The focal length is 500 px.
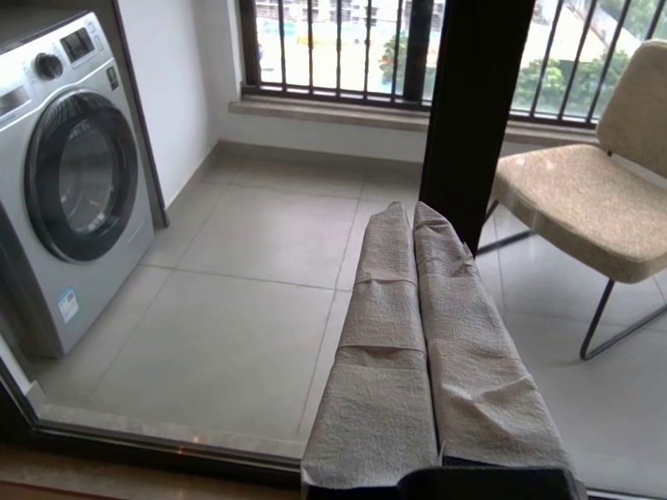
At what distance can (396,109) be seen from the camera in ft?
6.57

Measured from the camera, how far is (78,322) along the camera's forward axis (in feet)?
4.76

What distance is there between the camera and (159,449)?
1173mm

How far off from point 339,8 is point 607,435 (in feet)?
5.42

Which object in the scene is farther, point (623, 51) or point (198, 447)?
point (623, 51)

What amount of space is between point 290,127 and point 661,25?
55.17 inches

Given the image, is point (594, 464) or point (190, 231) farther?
point (190, 231)

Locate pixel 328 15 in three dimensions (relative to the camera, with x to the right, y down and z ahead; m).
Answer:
(-0.013, -0.878, 1.900)

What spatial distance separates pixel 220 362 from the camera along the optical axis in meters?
1.45

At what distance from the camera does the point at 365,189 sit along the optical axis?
1.99 metres

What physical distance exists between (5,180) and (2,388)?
1.473 ft

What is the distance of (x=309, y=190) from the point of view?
78.19 inches

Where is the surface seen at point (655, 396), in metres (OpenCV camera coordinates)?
(0.875, 0.397, 1.299)

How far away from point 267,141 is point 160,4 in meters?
0.64

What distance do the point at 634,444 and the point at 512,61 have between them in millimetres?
1136

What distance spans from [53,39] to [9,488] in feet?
3.40

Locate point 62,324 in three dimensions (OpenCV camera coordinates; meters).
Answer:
(-0.719, 0.200, 1.392)

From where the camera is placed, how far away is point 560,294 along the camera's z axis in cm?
156.1

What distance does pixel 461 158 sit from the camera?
22.81 inches

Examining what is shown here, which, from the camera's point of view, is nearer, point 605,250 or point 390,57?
point 605,250

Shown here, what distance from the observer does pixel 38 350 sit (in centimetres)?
140.8
